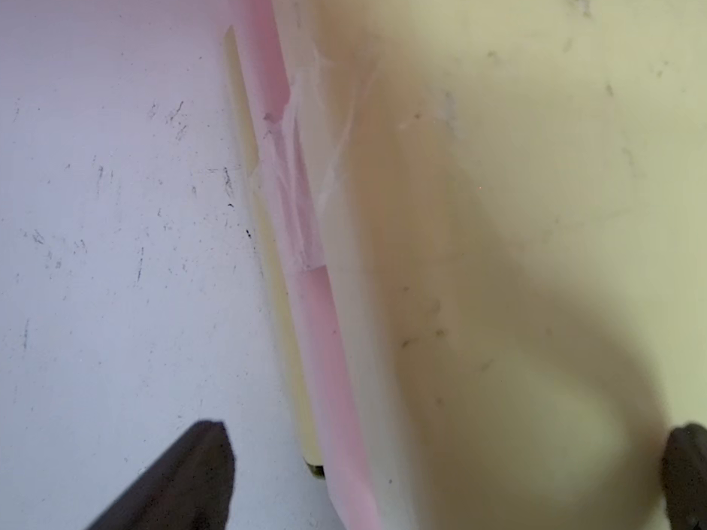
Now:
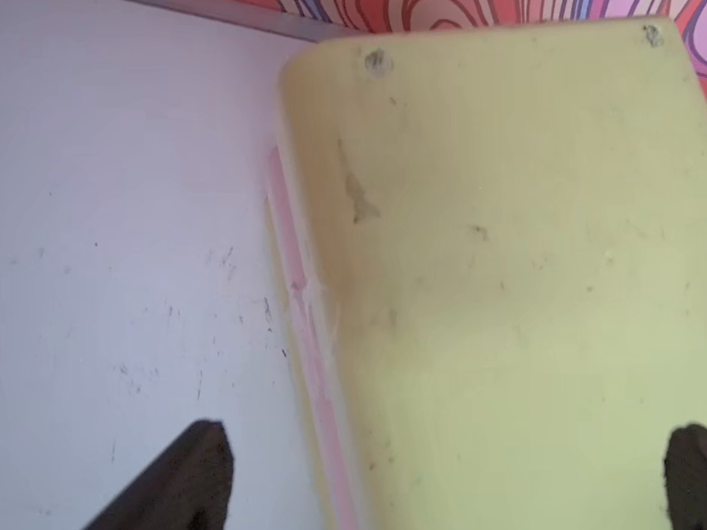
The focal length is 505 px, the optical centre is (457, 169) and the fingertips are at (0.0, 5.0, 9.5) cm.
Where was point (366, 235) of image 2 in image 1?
out of view
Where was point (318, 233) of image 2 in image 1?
out of view
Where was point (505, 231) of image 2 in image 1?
[613, 10]
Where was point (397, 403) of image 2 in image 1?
[452, 246]
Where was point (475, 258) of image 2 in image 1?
[573, 40]
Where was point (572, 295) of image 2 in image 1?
[699, 120]
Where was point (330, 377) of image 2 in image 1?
[329, 223]
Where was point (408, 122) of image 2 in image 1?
out of view
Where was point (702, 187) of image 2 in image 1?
out of view
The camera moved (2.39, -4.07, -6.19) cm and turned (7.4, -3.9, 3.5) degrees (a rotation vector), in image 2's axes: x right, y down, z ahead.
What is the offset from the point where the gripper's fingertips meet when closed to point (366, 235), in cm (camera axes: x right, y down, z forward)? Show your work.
In image 1: out of view, so can't triangulate
Depth by eye ≈ 15.7 cm
Right of the camera ≈ -2.8 cm
Down from the camera ≈ 1.9 cm
Offset = (right, down, depth) − fingertips = (-2.8, 1.9, 15.7) − (0.0, 5.0, 9.5) = (-2.8, -3.1, 6.2) cm
Would closing now pinch that exact spot? no
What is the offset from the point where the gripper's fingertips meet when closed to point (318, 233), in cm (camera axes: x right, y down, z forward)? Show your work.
In image 1: out of view, so can't triangulate
Depth by eye ≈ 16.0 cm
Right of the camera = (x − centre x) × depth ÷ focal length = (318 − 457) × 16.0 ÷ 505 = -4.4 cm
Down from the camera = (y − centre y) × depth ÷ focal length = (233 − 169) × 16.0 ÷ 505 = 2.0 cm
Offset = (right, down, depth) − fingertips = (-4.4, 2.0, 16.0) − (0.0, 5.0, 9.5) = (-4.4, -3.0, 6.5) cm
Would closing now pinch that exact spot? no
